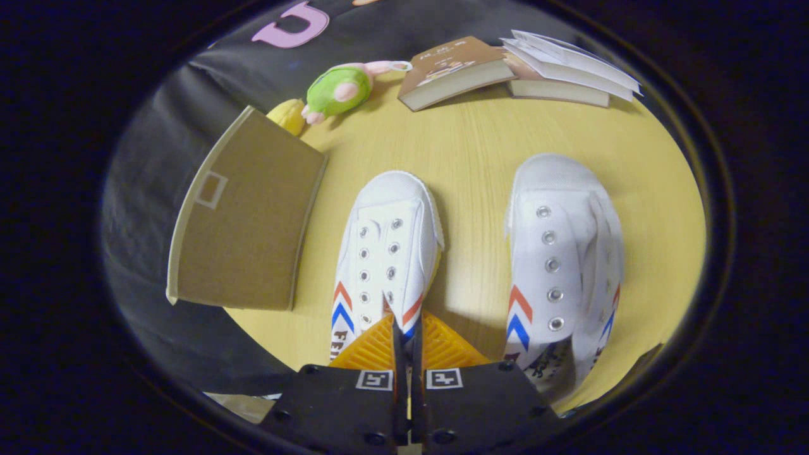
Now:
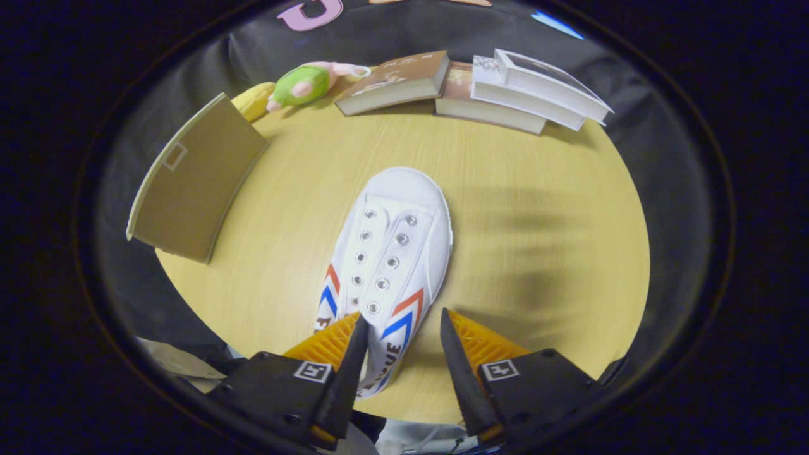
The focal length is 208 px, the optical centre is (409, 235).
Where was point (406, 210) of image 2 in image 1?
[582, 203]
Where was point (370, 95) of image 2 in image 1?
[437, 84]
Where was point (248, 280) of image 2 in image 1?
hidden
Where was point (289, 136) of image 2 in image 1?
[351, 146]
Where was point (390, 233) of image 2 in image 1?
moved
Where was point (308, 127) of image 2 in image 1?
[370, 131]
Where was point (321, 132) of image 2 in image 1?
[393, 133]
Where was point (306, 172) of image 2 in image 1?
hidden
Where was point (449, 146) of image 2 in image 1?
[551, 128]
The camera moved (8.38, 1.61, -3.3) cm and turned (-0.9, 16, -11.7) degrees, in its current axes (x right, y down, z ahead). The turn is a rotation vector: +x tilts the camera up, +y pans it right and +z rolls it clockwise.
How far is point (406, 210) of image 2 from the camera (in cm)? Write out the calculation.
In image 1: (582, 203)
Lens distortion: too large to triangulate
Estimated depth ~ 15.6 cm
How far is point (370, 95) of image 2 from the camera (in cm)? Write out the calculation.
In image 1: (437, 84)
Lens distortion: too large to triangulate
Estimated depth ~ 22.6 cm
